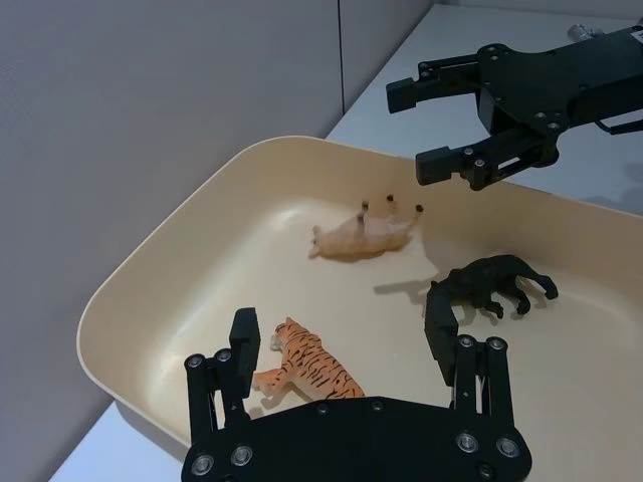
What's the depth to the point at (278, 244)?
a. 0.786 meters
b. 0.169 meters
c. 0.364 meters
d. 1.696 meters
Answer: c.
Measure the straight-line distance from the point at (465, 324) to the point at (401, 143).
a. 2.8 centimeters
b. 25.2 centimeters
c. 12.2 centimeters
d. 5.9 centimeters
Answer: b.
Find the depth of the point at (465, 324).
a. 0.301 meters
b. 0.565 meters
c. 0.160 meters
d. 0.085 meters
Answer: a.
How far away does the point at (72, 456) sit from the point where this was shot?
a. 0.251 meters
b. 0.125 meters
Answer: a.
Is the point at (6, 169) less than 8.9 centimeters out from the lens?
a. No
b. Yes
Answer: a.
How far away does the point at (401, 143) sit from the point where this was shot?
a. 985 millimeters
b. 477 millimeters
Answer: b.
